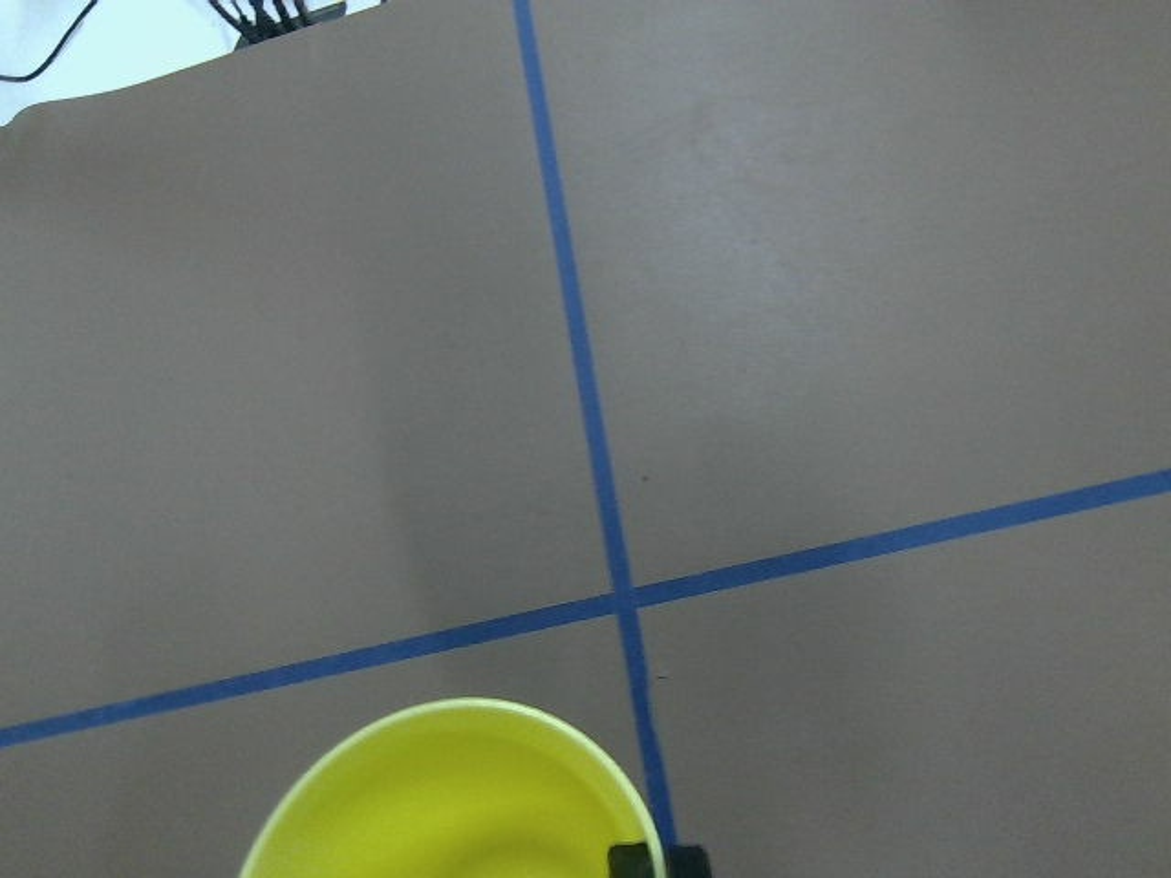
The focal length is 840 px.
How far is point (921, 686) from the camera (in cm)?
37.5
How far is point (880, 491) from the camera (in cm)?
40.0
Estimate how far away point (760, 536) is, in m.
0.405
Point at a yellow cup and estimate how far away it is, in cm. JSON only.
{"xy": [461, 787], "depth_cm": 21.1}
